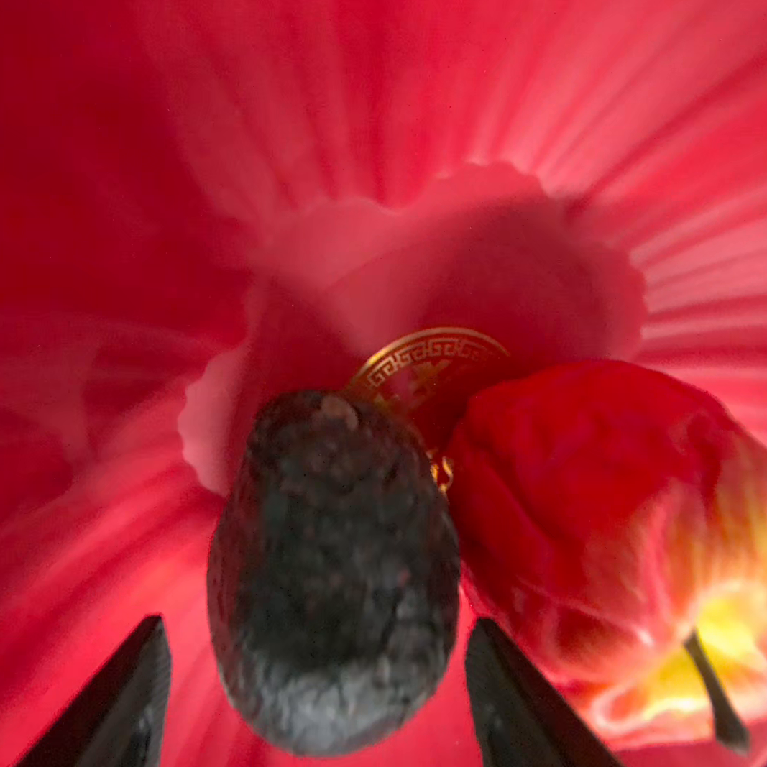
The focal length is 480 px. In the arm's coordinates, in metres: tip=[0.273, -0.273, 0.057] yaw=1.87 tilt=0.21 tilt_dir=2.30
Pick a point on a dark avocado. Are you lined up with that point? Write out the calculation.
Dark avocado: at (331, 576)
Going straight down, the gripper lands at: (318, 632)
Error right in the image ≈ 0.003 m
Error up in the image ≈ 0.015 m
Image right, in the arm's axes = (cos(yaw), sin(yaw)) = (cos(1.87), sin(1.87)) = (-0.295, 0.956)
Image up, in the arm's axes = (-sin(yaw), cos(yaw)) = (-0.956, -0.295)
Move = error right · image right + error up · image up = 0.003 · (-0.295, 0.956) + 0.015 · (-0.956, -0.295) = (-0.015, -0.002) m
Target = tip + move = (0.273, -0.273) + (-0.015, -0.002) = (0.258, -0.275) m
Length of the move = √((-0.015)² + (-0.002)²) = 0.015 m
Lined up (within 0.02 m)? 0.015 < 0.02, so yes
